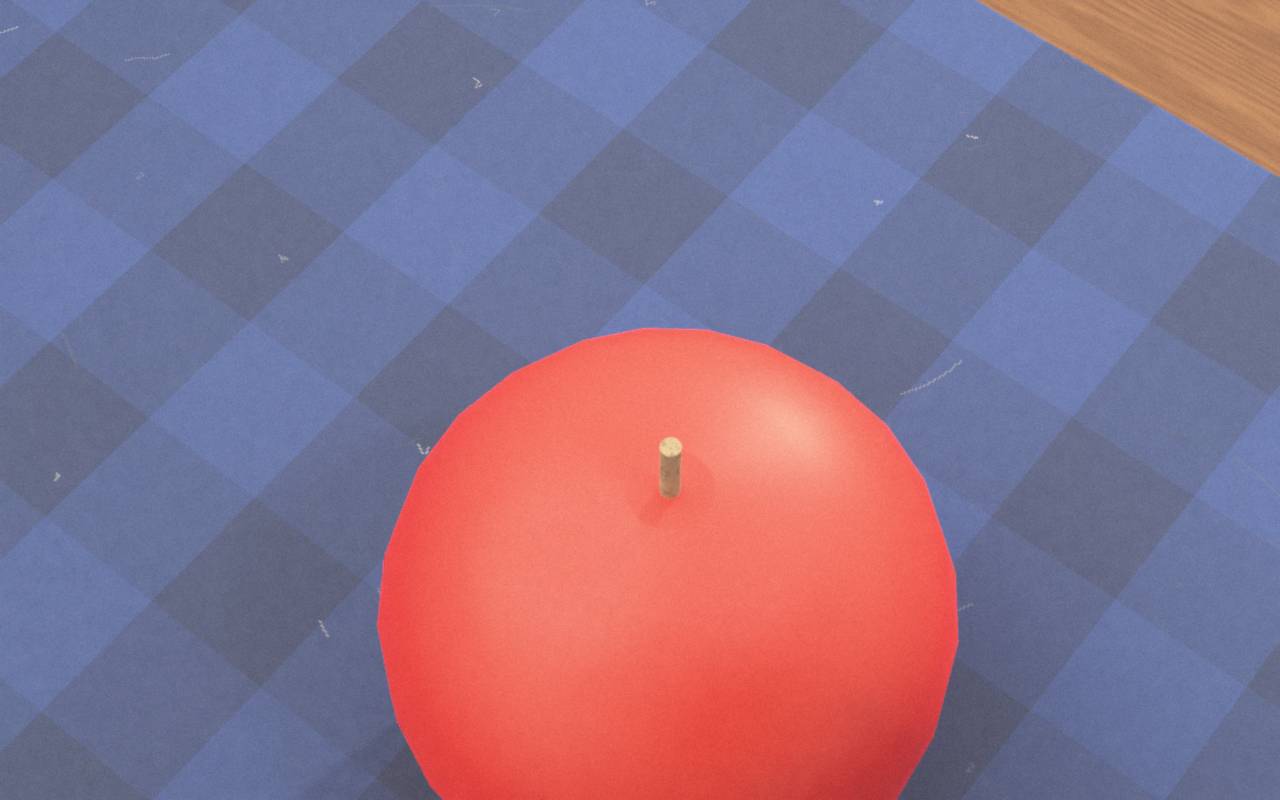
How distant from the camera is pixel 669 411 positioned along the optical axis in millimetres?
277

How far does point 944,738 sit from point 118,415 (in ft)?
0.441

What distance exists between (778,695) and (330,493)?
10.5 cm

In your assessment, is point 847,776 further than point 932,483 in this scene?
No

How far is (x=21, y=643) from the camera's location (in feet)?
1.102

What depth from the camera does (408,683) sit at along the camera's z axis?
0.927 feet

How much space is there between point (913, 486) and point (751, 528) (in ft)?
0.094

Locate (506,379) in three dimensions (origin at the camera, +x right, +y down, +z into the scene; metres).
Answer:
(-0.017, -0.003, 0.299)

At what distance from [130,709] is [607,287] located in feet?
0.324

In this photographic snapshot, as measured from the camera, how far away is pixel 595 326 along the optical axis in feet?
1.191

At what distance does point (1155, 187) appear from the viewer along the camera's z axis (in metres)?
0.376

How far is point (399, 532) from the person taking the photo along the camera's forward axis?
0.289m

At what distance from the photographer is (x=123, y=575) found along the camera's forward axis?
0.341m

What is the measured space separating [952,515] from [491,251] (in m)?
0.085

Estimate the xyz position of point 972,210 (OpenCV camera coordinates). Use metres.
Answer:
(0.054, -0.031, 0.374)

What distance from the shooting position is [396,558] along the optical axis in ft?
0.944

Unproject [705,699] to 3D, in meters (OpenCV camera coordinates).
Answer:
(0.007, 0.034, 0.264)

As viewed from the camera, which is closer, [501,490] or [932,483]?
[501,490]

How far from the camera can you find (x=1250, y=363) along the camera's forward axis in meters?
0.359

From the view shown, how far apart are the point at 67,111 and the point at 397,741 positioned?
127mm
